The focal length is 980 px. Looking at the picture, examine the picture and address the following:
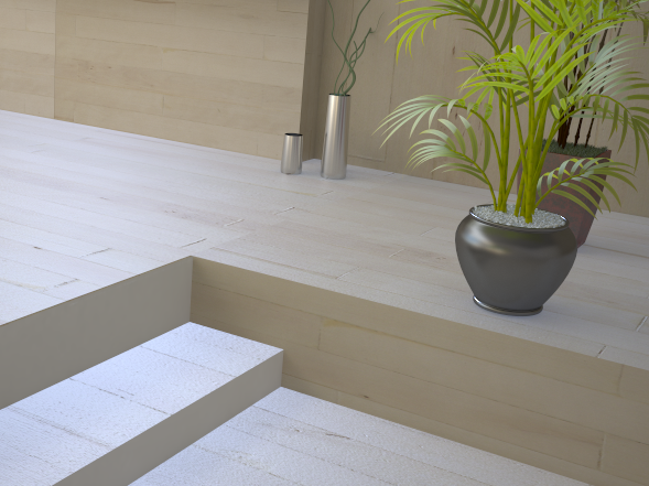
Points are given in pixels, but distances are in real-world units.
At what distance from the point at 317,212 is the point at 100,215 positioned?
0.64 metres

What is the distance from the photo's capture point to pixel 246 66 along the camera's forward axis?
3611 mm

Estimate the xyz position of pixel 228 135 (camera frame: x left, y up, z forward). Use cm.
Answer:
(37, 41, 371)

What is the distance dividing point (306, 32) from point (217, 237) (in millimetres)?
1198

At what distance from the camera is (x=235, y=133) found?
3.69 metres

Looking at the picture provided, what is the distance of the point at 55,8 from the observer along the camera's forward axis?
399 centimetres

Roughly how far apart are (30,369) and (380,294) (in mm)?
779

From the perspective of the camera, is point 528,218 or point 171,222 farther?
point 171,222

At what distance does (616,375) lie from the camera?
6.40ft

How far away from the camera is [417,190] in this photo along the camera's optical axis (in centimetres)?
331

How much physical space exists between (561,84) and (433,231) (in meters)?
0.72

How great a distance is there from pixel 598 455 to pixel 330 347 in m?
0.61

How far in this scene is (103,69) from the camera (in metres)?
3.93

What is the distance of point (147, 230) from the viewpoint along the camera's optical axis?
8.38ft

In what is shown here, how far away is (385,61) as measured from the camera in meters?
3.49

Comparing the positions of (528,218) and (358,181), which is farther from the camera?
(358,181)

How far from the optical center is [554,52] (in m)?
2.01

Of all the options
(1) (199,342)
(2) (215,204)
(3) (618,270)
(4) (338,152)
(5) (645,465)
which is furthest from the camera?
(4) (338,152)

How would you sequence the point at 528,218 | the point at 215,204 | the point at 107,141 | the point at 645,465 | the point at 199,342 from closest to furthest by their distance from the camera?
1. the point at 645,465
2. the point at 528,218
3. the point at 199,342
4. the point at 215,204
5. the point at 107,141

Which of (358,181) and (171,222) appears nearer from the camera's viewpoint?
(171,222)

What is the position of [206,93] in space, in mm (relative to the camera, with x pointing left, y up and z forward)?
(455, 578, 3717)

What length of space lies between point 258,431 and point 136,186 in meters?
1.18

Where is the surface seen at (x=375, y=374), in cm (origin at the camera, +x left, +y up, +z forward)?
(-11, -29, 220)
